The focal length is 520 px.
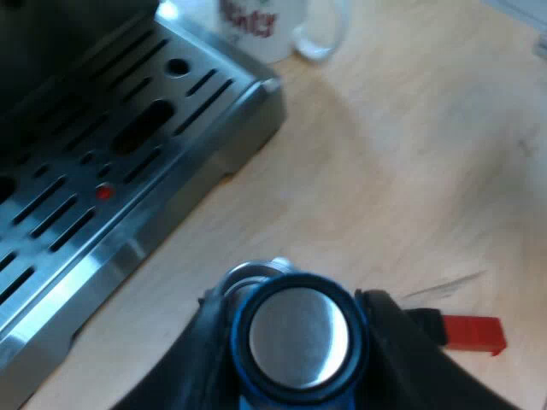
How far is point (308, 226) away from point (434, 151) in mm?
136

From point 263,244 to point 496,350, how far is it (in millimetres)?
179

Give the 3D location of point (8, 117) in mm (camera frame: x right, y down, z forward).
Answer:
(-185, -68, 355)

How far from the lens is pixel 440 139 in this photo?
45.6 cm

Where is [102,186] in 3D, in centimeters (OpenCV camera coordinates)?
(-11.6, -2.0, 33.9)

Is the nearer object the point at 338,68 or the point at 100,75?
the point at 100,75

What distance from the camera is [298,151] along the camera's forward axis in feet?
1.43

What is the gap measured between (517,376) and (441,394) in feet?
1.08

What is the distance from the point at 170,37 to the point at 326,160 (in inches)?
6.19

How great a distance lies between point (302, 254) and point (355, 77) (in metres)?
0.19

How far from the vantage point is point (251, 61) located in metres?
0.41

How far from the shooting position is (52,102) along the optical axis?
1.204ft

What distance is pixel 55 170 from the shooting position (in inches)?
13.45

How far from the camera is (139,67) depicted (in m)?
0.39

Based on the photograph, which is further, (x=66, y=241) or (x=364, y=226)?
(x=364, y=226)

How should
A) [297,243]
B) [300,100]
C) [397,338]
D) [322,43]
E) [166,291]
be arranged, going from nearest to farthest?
[397,338], [166,291], [297,243], [300,100], [322,43]

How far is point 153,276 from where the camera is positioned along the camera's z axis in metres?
0.37

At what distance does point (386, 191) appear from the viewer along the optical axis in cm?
42.5

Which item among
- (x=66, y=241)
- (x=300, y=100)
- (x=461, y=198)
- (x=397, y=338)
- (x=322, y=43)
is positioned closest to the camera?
(x=397, y=338)

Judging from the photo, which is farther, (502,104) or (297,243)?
(502,104)

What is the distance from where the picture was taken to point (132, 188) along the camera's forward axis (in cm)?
34.0

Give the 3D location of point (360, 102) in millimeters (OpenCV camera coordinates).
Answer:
(72, -104, 468)

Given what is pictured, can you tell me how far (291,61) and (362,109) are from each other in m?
0.08
